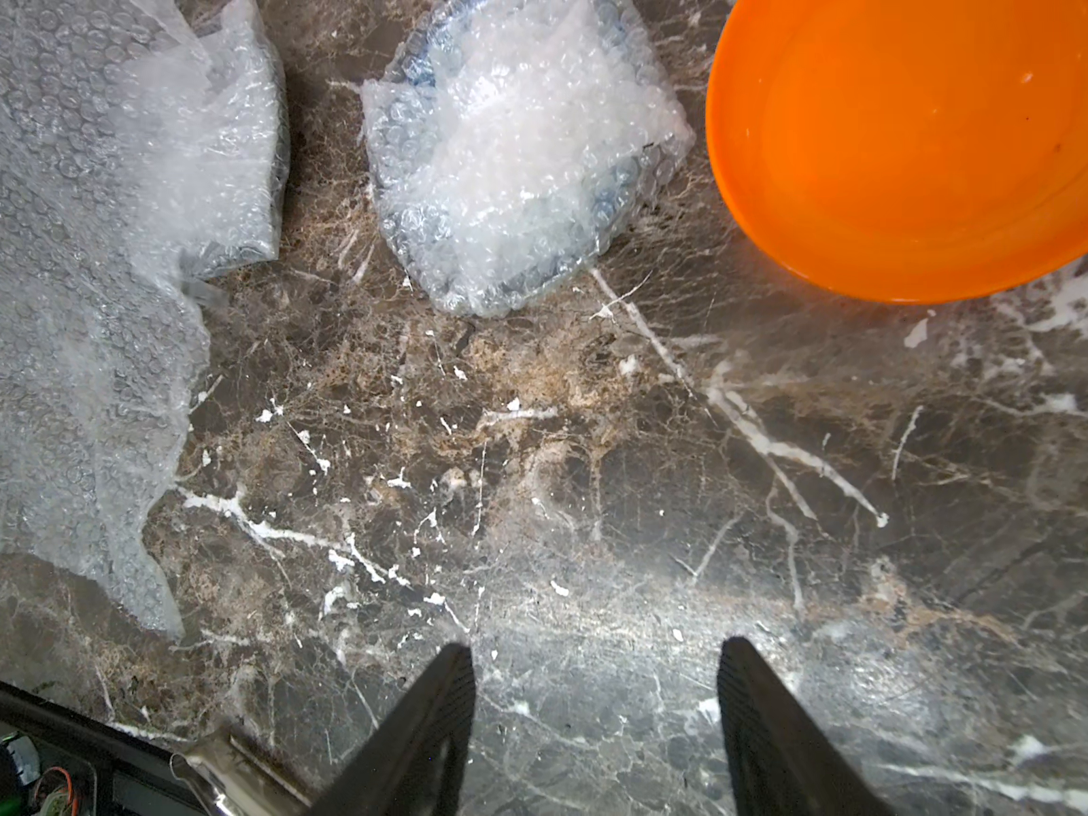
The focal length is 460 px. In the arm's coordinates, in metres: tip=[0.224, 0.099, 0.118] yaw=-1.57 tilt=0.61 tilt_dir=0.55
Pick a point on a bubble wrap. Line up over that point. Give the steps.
Bubble wrap: pixel (531, 134)
Spot straight below the gripper: (684, 544)
Error right in the picture: about -0.057 m
Error up in the picture: about 0.159 m
Picture right, in the arm's axes = (cos(yaw), sin(yaw)) = (cos(-1.57), sin(-1.57)) = (0.001, -1.000)
Picture up, in the arm's axes = (-sin(yaw), cos(yaw)) = (1.000, 0.001)
Move = error right * picture right + error up * picture up = -0.057 * (0.001, -1.000) + 0.159 * (1.000, 0.001) = (0.159, 0.057) m
Target = tip + move = (0.224, 0.099) + (0.159, 0.057) = (0.383, 0.156) m
Distance to move = sqrt(0.159^2 + 0.057^2) = 0.169 m
Lined up to begin with (within 0.02 m)? 0.169 >= 0.02, so no
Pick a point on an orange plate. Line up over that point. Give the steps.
Orange plate: pixel (939, 143)
Spot straight below the gripper: (684, 544)
Error right in the picture: about 0.096 m
Error up in the picture: about 0.148 m
Picture right, in the arm's axes = (cos(yaw), sin(yaw)) = (cos(-1.57), sin(-1.57)) = (0.001, -1.000)
Picture up, in the arm's axes = (-sin(yaw), cos(yaw)) = (1.000, 0.001)
Move = error right * picture right + error up * picture up = 0.096 * (0.001, -1.000) + 0.148 * (1.000, 0.001) = (0.148, -0.096) m
Target = tip + move = (0.224, 0.099) + (0.148, -0.096) = (0.372, 0.003) m
Distance to move = sqrt(0.148^2 + (-0.096)^2) = 0.176 m
Lined up to begin with (within 0.02 m)? 0.176 >= 0.02, so no
